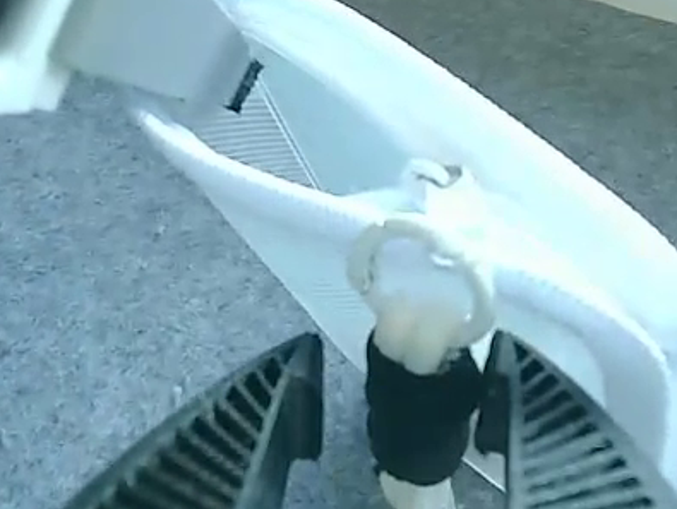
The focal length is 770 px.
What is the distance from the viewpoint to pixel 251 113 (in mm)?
169

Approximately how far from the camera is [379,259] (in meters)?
0.11

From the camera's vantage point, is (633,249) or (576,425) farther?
(633,249)

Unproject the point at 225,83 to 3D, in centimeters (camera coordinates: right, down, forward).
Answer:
(-2.2, -3.4, 15.1)

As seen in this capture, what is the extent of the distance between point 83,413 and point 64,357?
0.127ft

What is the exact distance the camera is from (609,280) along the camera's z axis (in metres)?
0.13

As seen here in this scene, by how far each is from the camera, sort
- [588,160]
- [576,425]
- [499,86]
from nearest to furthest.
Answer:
[576,425]
[588,160]
[499,86]

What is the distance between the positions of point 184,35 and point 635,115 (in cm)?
36.4

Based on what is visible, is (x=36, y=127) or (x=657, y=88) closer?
(x=657, y=88)

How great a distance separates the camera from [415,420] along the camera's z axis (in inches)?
4.79

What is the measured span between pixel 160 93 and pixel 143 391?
0.25 meters

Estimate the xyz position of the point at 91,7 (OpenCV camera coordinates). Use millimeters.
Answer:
(-35, -35, 111)

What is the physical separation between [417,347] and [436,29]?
0.46 metres

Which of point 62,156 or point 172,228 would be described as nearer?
point 172,228

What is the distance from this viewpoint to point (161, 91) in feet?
0.45

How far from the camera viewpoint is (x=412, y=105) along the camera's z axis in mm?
139

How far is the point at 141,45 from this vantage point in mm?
123

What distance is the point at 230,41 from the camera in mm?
145

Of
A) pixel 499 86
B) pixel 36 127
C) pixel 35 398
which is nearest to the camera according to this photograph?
pixel 35 398

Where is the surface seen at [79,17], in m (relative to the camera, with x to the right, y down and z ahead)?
(-0.037, -0.034, 0.111)

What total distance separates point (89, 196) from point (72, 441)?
17.2 cm

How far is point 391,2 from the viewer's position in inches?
22.76

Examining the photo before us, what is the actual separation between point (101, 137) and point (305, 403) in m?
0.43
